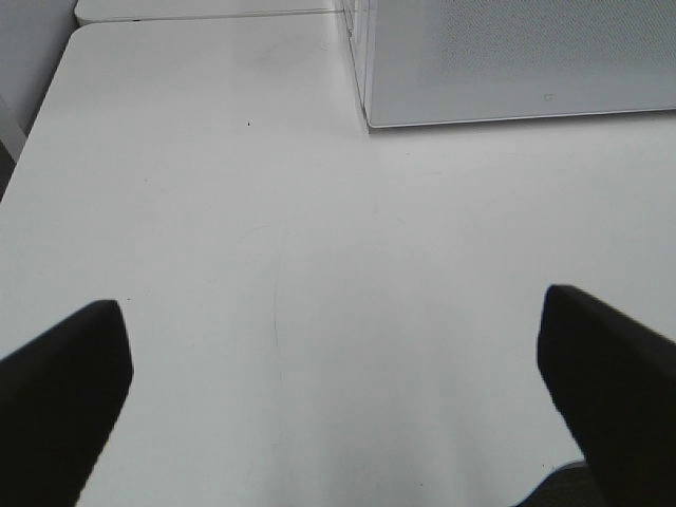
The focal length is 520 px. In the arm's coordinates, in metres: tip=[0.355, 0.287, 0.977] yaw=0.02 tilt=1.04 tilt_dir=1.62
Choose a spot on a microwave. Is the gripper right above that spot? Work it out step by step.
Microwave: pixel (435, 60)
Where the gripper would land: below the image
Offset right in the image ≈ 0.088 m
Offset up in the image ≈ 0.366 m
Image right, in the arm's axes = (cos(yaw), sin(yaw)) = (cos(0.02), sin(0.02)) = (1.000, 0.020)
Image up, in the arm's axes = (-sin(yaw), cos(yaw)) = (-0.020, 1.000)
Move = offset right × image right + offset up × image up = 0.088 × (1.000, 0.020) + 0.366 × (-0.020, 1.000) = (0.081, 0.368) m
New position = tip + move = (0.355, 0.287) + (0.081, 0.368) = (0.436, 0.655) m
Length of the move = √(0.081² + 0.368²) = 0.377 m
Lined up (within 0.02 m)? 0.377 ≥ 0.02, so no
